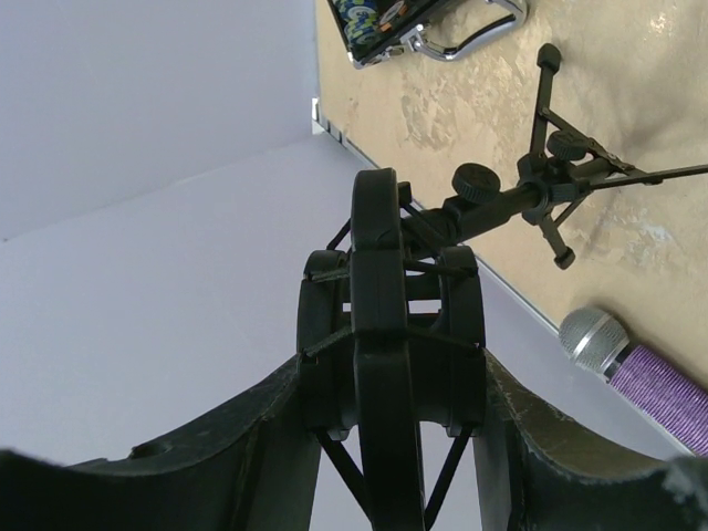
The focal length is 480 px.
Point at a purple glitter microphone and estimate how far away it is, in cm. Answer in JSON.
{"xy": [701, 423], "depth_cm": 34.2}
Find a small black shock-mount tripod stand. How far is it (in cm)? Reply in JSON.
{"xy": [392, 367], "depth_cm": 9.9}
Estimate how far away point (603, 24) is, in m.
0.30
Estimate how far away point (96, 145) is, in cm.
52.7
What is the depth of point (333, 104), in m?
0.61
